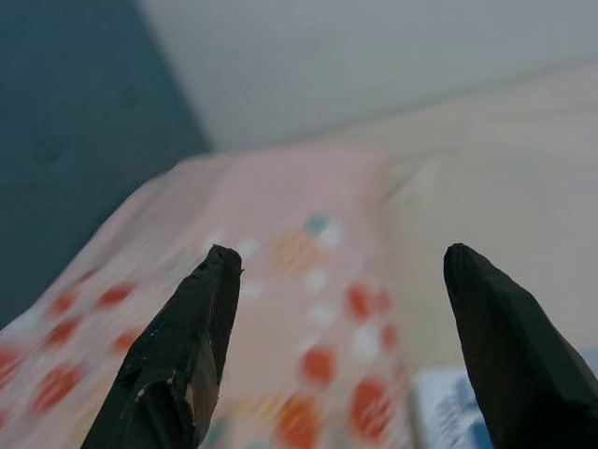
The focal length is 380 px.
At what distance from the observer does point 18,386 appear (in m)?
0.261

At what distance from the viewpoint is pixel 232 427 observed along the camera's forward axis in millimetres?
222

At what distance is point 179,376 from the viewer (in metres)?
0.064

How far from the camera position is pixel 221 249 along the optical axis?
104mm

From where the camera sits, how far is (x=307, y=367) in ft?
0.841

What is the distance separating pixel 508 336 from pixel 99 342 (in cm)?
28.4

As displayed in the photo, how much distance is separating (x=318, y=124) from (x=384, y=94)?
154 mm

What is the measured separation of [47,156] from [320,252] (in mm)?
324

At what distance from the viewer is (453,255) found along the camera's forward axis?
10.4 centimetres

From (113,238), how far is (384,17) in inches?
26.18

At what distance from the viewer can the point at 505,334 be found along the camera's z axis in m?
0.074

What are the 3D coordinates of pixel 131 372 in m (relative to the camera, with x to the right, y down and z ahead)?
(-0.029, 0.025, 0.064)

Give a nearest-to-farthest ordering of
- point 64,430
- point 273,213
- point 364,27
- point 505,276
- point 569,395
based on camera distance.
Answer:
point 569,395
point 505,276
point 64,430
point 273,213
point 364,27

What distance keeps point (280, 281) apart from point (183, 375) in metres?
0.247

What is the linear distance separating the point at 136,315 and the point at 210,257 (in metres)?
0.225

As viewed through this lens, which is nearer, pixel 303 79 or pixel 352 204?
pixel 352 204

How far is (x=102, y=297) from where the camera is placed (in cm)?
31.3

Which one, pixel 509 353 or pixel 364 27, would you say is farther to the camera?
pixel 364 27

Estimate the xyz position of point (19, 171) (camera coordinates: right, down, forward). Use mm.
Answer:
(-285, -54, 383)

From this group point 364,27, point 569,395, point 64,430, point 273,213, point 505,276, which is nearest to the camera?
point 569,395

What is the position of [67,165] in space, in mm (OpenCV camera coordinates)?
(-275, -70, 446)

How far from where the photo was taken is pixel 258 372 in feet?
0.815
